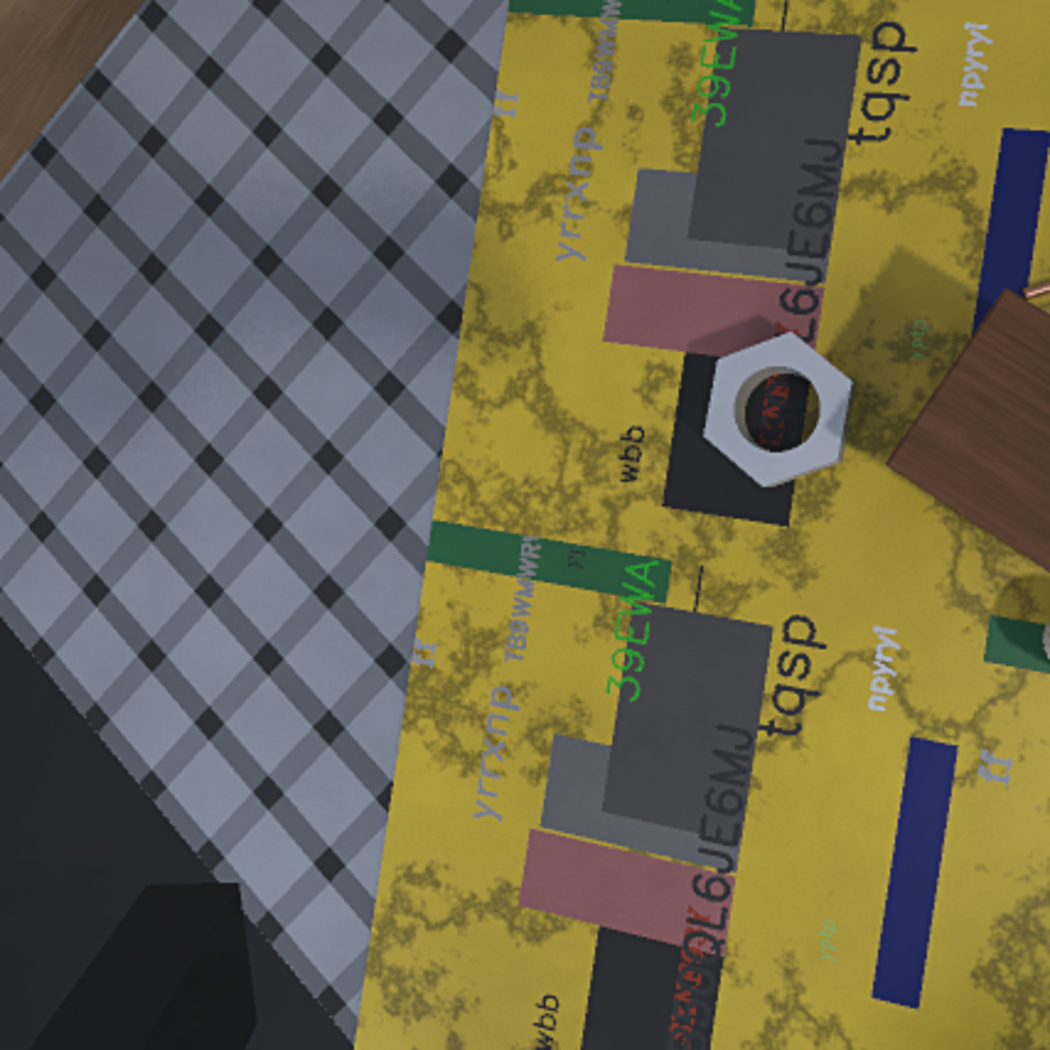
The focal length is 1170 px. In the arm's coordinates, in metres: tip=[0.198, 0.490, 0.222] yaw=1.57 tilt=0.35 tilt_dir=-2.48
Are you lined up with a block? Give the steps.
Block: pixel (1038, 434)
Where the gripper would land: (882, 630)
Offset right in the picture ≈ 0.041 m
Offset up in the picture ≈ 0.053 m
Picture right, in the arm's axes = (cos(yaw), sin(yaw)) = (cos(1.57), sin(1.57)) = (0.001, 1.000)
Picture up, in the arm's axes = (-sin(yaw), cos(yaw)) = (-1.000, 0.001)
Move = offset right × picture right + offset up × picture up = 0.041 × (0.001, 1.000) + 0.053 × (-1.000, 0.001) = (-0.053, 0.041) m
New position = tip + move = (0.198, 0.490) + (-0.053, 0.041) = (0.145, 0.531) m
Distance to move = √((-0.053)² + 0.041²) = 0.067 m
Lined up (within 0.02 m)? 0.067 ≥ 0.02, so no
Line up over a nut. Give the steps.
Nut: pixel (741, 387)
Where the gripper would land: (882, 630)
Offset right in the picture ≈ -0.036 m
Offset up in the picture ≈ 0.072 m
Picture right, in the arm's axes = (cos(yaw), sin(yaw)) = (cos(1.57), sin(1.57)) = (0.001, 1.000)
Picture up, in the arm's axes = (-sin(yaw), cos(yaw)) = (-1.000, 0.001)
Move = offset right × picture right + offset up × picture up = -0.036 × (0.001, 1.000) + 0.072 × (-1.000, 0.001) = (-0.072, -0.036) m
New position = tip + move = (0.198, 0.490) + (-0.072, -0.036) = (0.126, 0.454) m
Distance to move = √((-0.072)² + (-0.036)²) = 0.080 m
Lined up before the move (within 0.02 m)? 0.080 ≥ 0.02, so no
